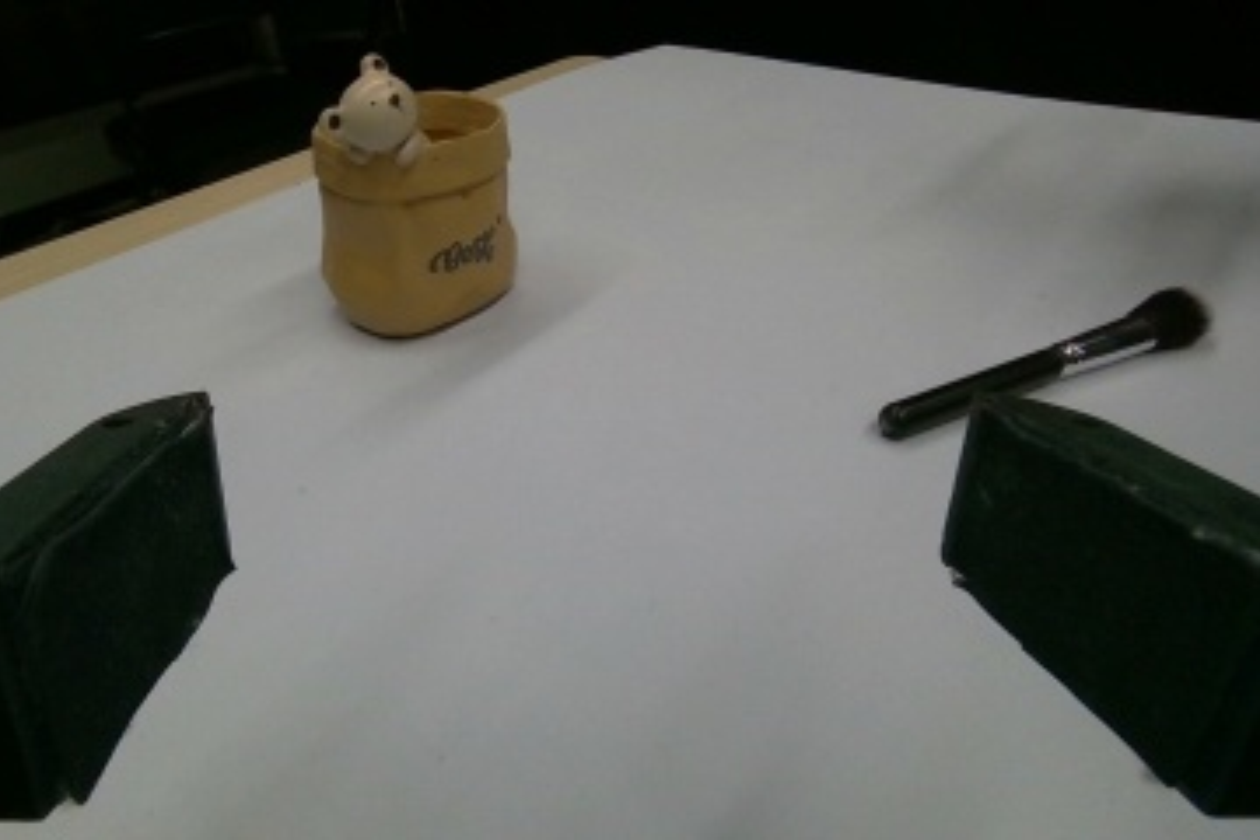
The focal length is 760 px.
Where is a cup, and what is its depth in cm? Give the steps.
Position in the image: (418, 211)
Endpoints: (406, 86), (424, 334)
Size in pixels = sqrt((424 - 406)^2 + (334 - 86)^2) = 249 px
Real size: about 9.4 cm
Depth = focal length * real size / size in pixels = 760 * 9.4 / 249 = 28.7 cm
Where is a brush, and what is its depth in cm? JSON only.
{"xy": [1044, 362], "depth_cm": 26.6}
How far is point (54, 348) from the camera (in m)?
0.32
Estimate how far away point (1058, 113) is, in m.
0.50
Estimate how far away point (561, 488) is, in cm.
23.9
